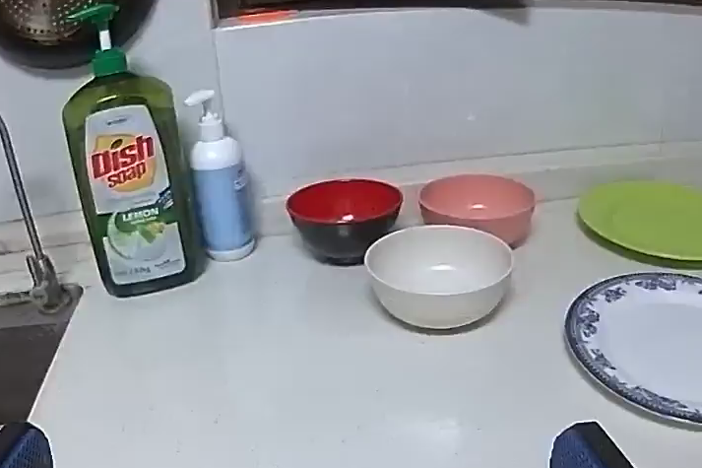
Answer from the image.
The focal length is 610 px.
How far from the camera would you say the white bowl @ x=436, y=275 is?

55.6 centimeters

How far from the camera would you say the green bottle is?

53.9 centimeters

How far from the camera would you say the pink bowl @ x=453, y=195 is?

66.9 centimeters

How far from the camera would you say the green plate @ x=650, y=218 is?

64.0 centimeters

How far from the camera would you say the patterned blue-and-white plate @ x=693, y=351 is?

41.8 centimeters

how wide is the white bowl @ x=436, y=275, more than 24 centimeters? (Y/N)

N

